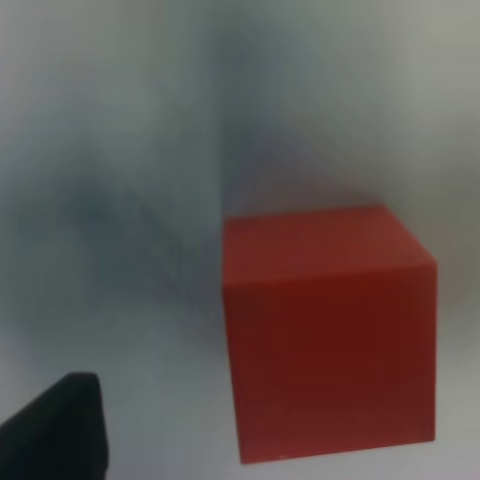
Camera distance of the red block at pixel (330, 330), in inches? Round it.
5 in
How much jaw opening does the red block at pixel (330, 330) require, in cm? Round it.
4 cm
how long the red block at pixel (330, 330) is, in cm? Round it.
6 cm
